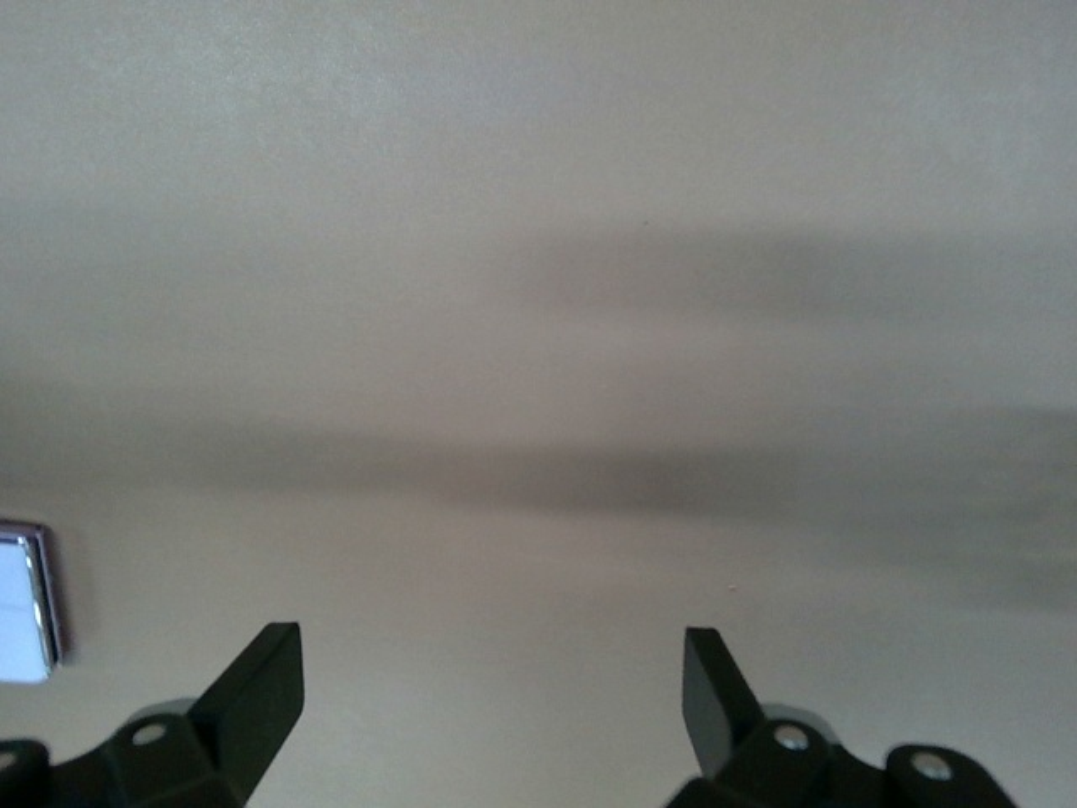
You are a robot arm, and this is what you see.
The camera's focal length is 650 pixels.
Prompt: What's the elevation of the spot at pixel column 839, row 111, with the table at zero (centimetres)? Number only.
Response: 0.0

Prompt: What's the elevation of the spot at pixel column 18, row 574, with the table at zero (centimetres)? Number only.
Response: 1.6

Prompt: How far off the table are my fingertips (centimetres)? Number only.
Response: 13.6

